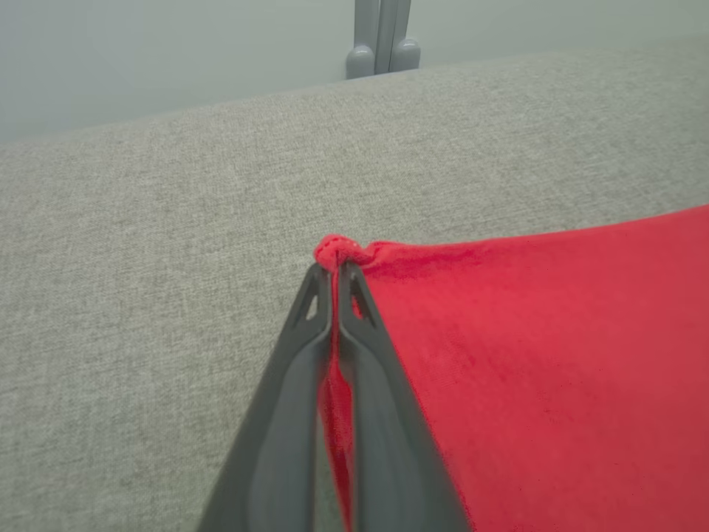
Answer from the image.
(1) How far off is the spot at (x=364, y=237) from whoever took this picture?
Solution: Roughly 14.1 cm.
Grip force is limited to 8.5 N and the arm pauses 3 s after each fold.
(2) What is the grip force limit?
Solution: The grip force limit is 8.5 N.
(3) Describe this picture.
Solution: A dark two-fingered gripper is pinching the corner of a red cloth over a grey textured surface, with a pale surface behind.
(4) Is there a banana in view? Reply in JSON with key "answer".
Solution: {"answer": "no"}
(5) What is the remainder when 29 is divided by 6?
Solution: The remainder is 5.
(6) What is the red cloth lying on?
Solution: The red cloth is lying on a grey woven-looking surface.
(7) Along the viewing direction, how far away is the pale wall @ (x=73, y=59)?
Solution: Looks like 38.0 cm.
